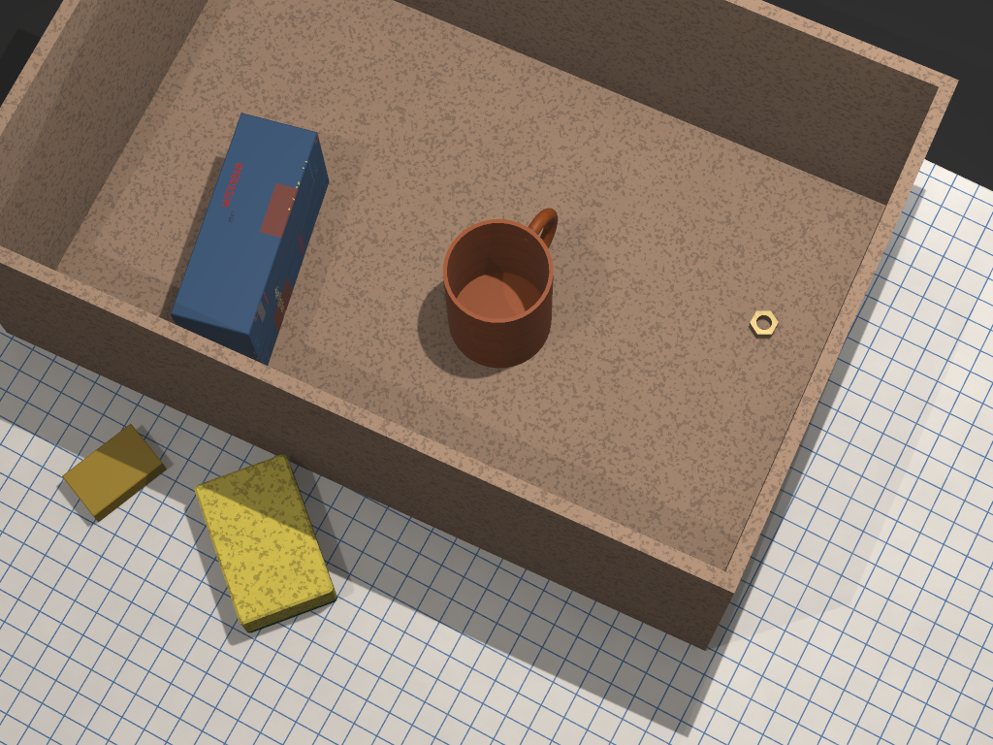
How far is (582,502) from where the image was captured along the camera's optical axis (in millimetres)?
1539

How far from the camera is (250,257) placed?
1.50 metres

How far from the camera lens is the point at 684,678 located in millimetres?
1500

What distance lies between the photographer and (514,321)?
1471mm

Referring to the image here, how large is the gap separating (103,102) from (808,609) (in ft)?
2.18

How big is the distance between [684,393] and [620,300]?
91mm

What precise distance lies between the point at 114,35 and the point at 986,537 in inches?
30.01

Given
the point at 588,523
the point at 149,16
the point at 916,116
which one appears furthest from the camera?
the point at 149,16

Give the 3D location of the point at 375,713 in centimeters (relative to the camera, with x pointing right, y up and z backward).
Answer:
(-9.0, -25.4, -149.5)

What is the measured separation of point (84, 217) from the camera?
1614mm

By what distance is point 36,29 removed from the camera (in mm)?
2397

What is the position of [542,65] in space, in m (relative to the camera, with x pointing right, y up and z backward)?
(0.038, 0.252, -1.650)

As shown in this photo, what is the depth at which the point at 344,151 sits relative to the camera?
5.345 ft

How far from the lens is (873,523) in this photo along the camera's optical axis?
1.53 metres

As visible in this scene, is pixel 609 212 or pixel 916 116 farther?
pixel 609 212

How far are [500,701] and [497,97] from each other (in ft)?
1.61

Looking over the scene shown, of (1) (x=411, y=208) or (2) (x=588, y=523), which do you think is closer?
(2) (x=588, y=523)
